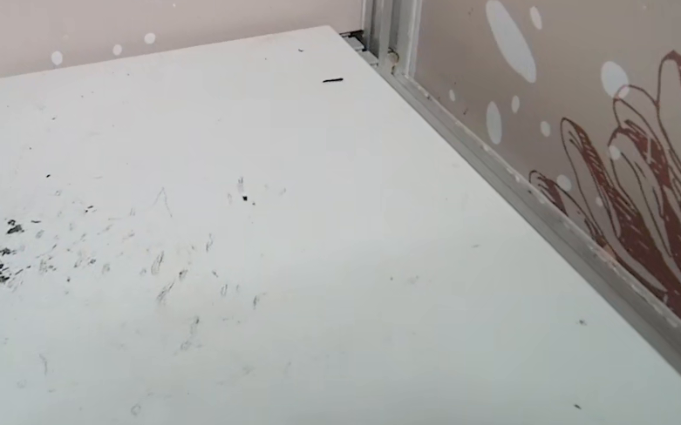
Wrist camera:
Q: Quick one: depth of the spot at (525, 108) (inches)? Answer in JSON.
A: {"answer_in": 16.6}
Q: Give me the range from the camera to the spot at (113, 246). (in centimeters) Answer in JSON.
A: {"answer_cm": 29.9}
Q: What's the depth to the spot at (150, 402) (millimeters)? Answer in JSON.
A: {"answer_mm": 237}
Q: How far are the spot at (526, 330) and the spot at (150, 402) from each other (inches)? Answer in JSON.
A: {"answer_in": 6.5}
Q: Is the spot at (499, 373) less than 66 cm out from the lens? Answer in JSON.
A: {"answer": true}
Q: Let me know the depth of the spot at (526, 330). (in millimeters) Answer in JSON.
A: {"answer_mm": 284}
